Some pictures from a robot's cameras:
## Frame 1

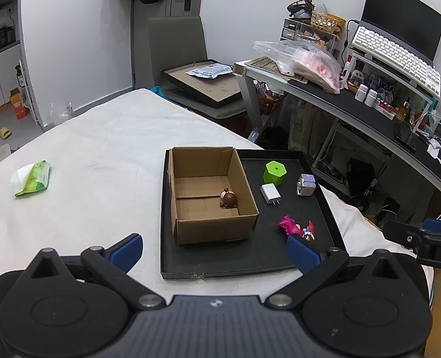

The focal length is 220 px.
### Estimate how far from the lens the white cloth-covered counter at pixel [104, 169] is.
52.7cm.

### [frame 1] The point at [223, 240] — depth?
42.3cm.

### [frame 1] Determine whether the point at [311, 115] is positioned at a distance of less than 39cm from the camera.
No.

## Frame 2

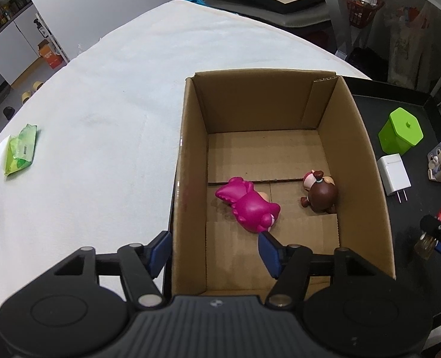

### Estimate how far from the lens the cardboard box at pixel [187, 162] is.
16.2cm.

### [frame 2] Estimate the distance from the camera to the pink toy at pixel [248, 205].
18.6cm.

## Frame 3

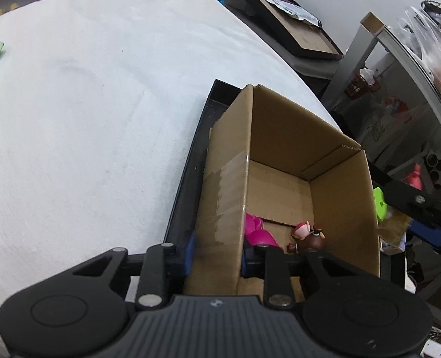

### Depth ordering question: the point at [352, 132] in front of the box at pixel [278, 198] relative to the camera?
No.

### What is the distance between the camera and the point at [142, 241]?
16.7cm.

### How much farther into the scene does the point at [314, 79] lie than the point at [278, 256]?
44.6cm.

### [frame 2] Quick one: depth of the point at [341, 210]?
18.7cm.

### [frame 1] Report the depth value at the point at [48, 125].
120.1cm.

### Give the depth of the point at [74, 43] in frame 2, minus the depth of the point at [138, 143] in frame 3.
75.8cm.

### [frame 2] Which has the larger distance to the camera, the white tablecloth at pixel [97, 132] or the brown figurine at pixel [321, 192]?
The white tablecloth.

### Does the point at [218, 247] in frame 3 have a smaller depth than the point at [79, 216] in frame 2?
Yes.

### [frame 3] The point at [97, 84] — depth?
21.4cm.

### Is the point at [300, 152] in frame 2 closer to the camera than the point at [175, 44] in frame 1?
Yes.

